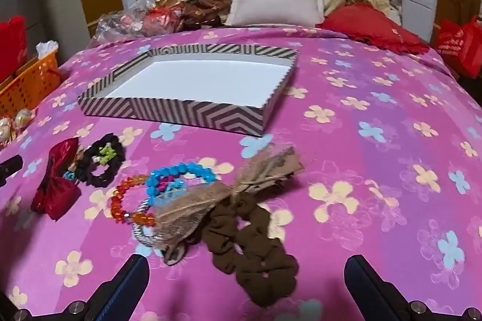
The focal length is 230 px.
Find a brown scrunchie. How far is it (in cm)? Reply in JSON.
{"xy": [265, 271], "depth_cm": 14.2}
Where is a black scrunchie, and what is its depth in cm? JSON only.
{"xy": [84, 169], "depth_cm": 22.1}
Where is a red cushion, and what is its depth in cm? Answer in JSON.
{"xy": [364, 23], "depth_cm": 55.9}
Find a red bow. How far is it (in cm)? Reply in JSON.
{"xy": [56, 192], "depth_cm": 19.5}
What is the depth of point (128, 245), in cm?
17.3
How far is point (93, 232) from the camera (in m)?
0.181
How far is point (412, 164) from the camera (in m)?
0.212
